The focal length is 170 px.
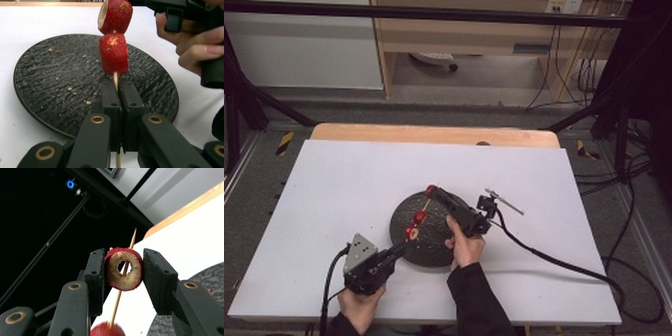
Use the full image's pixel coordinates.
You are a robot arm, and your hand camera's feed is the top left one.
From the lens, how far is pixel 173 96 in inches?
8.64

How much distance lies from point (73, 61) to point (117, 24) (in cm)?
13.9

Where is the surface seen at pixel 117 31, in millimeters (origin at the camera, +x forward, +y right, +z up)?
(120, 4, 38)

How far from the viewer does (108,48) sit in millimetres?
104

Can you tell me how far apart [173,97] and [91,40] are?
160mm

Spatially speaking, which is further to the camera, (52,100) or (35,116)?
(52,100)

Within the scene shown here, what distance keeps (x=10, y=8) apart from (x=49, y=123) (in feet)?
1.116

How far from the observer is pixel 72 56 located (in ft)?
0.812

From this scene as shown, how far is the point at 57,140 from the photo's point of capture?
6.16 inches

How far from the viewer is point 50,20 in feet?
1.146

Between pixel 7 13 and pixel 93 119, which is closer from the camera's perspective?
pixel 93 119

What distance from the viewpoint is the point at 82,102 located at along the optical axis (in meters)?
0.189

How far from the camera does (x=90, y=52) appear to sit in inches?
10.51

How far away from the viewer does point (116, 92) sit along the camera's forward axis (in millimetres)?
95

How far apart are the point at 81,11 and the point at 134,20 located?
151mm

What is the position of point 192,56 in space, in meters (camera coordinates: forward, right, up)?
(0.160, 0.074, 0.026)

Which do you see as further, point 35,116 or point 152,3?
point 152,3
